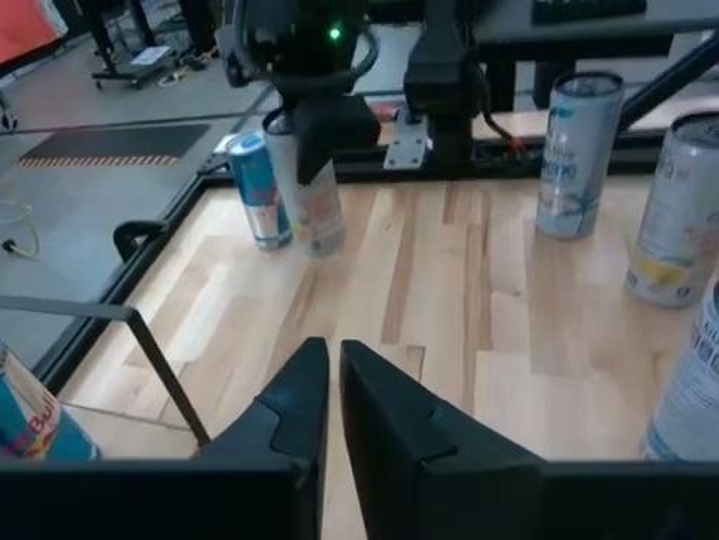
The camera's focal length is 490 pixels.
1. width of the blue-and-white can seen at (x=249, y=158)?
4 centimetres
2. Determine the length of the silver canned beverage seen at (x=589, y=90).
16 centimetres
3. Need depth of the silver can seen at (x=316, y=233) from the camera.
56 centimetres
